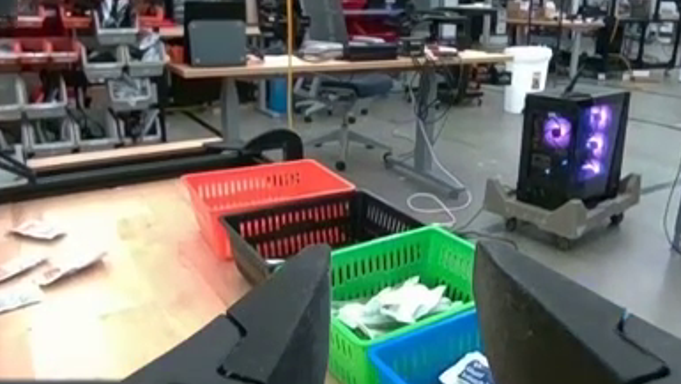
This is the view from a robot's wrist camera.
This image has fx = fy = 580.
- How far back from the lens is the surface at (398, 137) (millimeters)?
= 3854
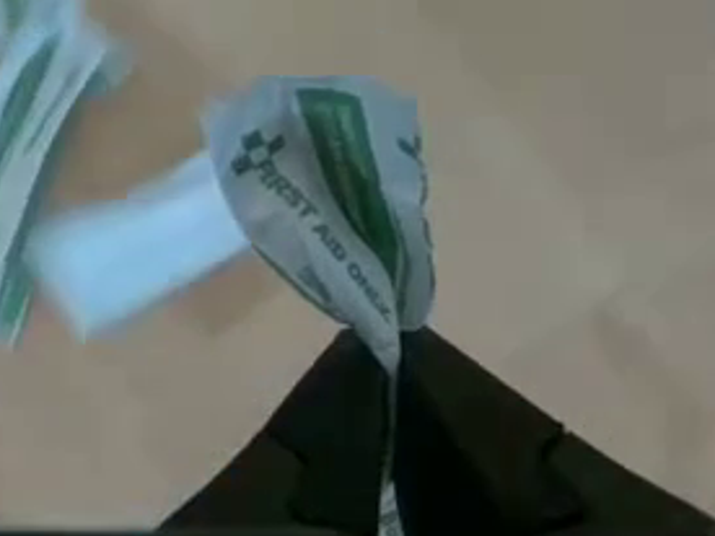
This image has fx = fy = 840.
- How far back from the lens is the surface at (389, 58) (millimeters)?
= 189
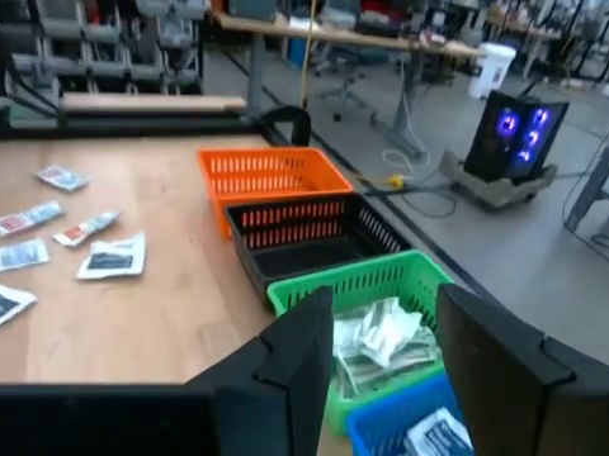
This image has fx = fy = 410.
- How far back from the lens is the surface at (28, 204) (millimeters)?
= 445
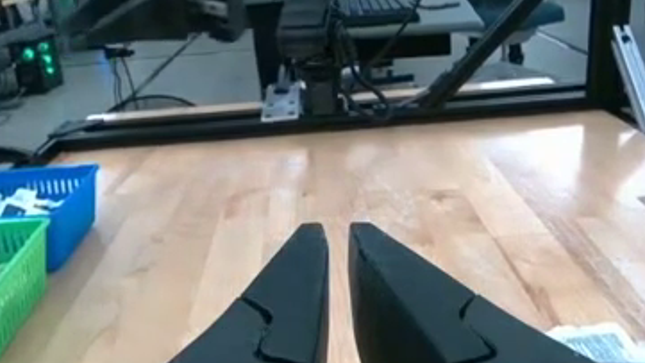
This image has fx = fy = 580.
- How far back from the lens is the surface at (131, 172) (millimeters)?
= 677
